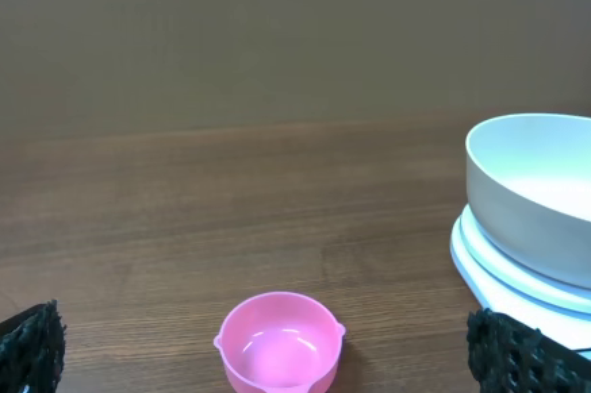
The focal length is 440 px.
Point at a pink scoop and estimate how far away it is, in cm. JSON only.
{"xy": [277, 342], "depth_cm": 28.9}
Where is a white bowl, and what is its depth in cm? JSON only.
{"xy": [590, 187], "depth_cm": 35.6}
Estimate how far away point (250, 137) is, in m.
0.59
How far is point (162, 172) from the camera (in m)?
0.51
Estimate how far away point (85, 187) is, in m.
0.49
